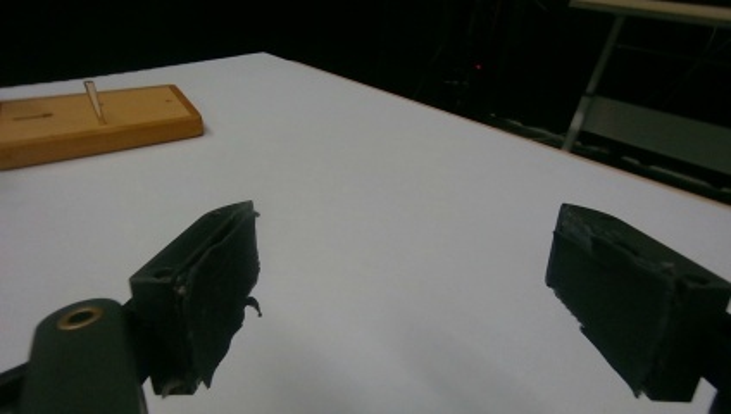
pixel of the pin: [92, 100]
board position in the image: [95, 125]
